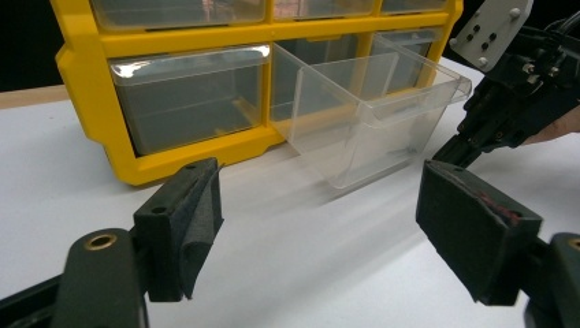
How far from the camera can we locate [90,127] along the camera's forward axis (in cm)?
19.3

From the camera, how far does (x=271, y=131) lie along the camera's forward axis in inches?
11.40

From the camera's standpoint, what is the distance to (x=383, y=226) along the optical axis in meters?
0.241

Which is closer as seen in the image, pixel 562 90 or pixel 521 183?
pixel 562 90

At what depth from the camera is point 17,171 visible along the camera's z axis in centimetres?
24.9

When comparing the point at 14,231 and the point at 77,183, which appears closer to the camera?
the point at 14,231

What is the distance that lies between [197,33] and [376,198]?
7.72 inches

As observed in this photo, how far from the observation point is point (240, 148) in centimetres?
27.6

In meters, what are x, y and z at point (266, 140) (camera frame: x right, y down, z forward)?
(-0.024, -0.024, 0.289)

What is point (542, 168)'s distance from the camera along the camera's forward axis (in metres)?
0.329

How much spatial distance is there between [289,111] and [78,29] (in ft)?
0.506

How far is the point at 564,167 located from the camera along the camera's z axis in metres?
0.335

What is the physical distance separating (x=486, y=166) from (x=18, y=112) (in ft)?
1.679

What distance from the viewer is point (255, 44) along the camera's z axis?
9.29 inches

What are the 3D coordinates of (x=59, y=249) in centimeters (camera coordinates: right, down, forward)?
(-15.4, 5.7, 19.6)

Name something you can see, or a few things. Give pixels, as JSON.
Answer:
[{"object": "clear drawer", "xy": [372, 119]}]

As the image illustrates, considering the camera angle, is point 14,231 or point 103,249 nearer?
point 103,249

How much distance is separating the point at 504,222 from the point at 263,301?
150mm
